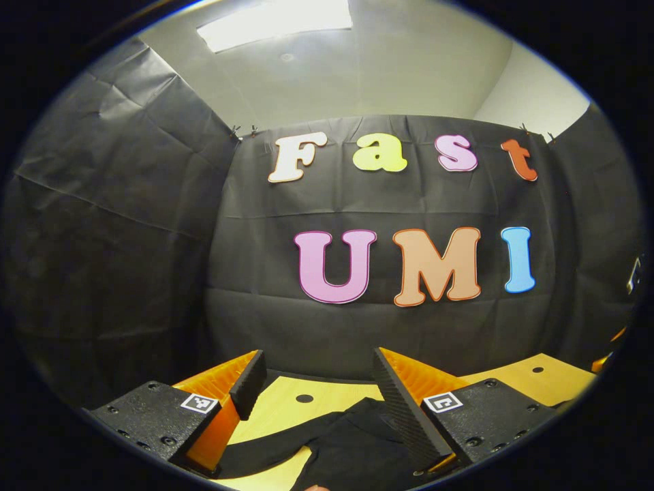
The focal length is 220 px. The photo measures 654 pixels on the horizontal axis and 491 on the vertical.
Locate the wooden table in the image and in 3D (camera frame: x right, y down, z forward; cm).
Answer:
[287,408], at (-10.9, 52.7, 43.9)

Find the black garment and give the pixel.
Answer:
(354, 442)

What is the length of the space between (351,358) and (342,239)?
1.694ft

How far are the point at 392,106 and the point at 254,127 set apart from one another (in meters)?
1.50

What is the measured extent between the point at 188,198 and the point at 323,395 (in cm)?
96.1

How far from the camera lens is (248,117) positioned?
2.01 metres

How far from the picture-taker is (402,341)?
66.9 cm

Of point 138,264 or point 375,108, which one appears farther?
point 375,108

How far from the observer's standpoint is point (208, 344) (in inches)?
32.19

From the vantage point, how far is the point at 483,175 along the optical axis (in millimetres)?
720

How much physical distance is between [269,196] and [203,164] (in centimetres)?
36.7

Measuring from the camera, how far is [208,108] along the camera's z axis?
717 mm

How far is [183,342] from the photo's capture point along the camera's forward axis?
64.2cm

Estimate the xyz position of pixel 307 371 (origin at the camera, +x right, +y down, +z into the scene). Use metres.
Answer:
(-0.072, 0.560, 0.714)

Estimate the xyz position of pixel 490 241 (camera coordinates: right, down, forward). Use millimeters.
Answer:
(634, -22, 660)

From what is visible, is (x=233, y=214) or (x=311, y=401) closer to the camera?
(x=311, y=401)

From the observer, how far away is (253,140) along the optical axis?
3.600ft

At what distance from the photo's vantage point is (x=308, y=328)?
2.502ft
